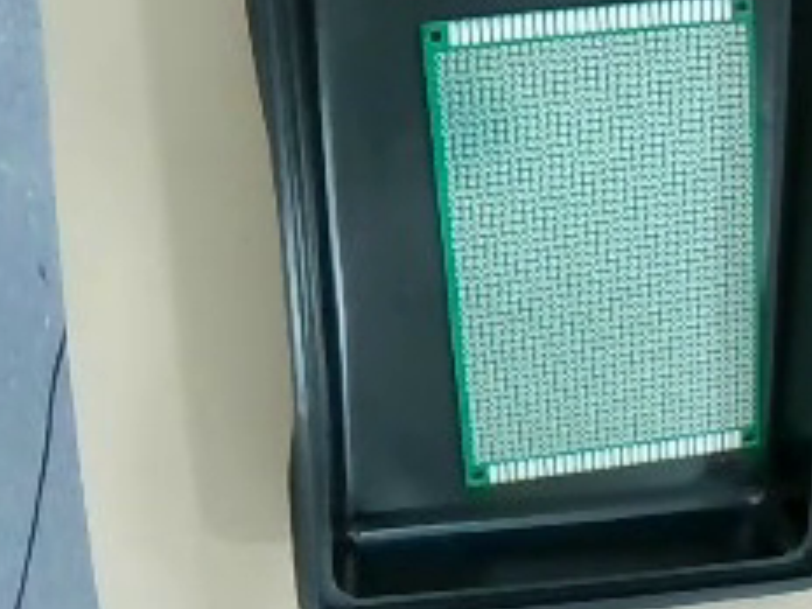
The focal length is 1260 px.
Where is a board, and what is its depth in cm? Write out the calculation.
Pixel: (596, 239)
Opposite edges: (444, 254), (758, 224)
Size in the image = sqrt((758 - 444)**2 + (254 - 224)**2) = 315 px
Physical size ~ 7.9 cm
Depth = focal length * physical size / size in the image = 1260 * 7.9 / 315 = 31.6 cm
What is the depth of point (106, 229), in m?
0.30
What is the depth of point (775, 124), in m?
0.30
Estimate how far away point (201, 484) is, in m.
0.32
